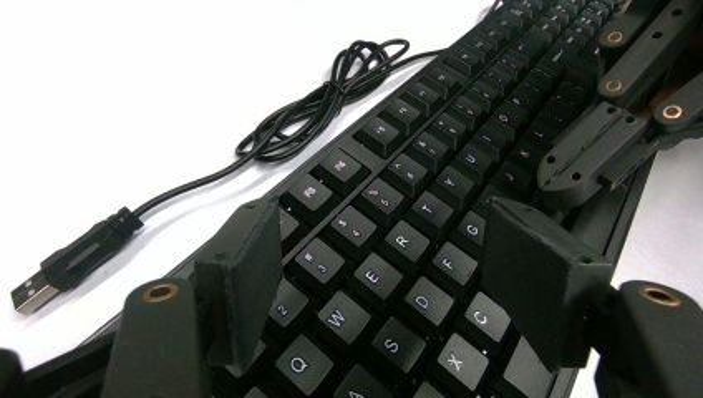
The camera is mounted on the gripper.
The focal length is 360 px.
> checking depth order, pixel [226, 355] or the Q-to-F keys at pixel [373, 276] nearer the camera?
pixel [226, 355]
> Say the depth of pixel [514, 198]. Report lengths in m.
0.157 m
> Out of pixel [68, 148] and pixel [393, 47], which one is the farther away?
pixel [393, 47]
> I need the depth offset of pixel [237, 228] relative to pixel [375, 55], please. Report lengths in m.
-0.148 m
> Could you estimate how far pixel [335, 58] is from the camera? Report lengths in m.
0.212 m
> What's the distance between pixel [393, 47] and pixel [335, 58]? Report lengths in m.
0.055 m
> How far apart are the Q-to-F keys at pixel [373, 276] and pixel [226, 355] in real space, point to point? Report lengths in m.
0.067 m
